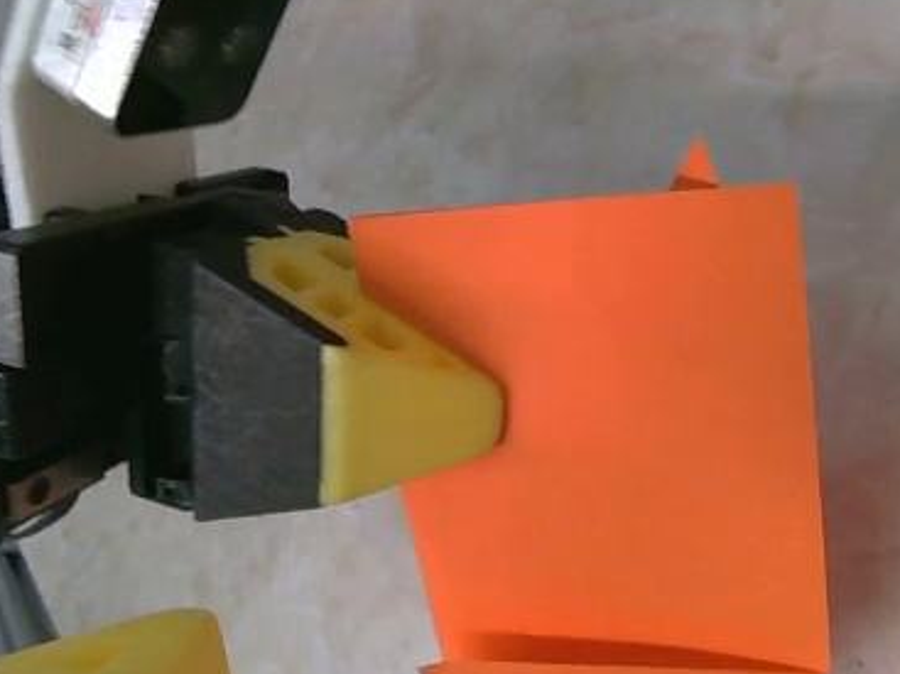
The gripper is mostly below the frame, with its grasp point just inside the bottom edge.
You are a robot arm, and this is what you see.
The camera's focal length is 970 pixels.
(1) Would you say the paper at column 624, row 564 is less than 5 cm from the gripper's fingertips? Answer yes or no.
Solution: No
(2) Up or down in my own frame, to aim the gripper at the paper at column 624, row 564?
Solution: Down
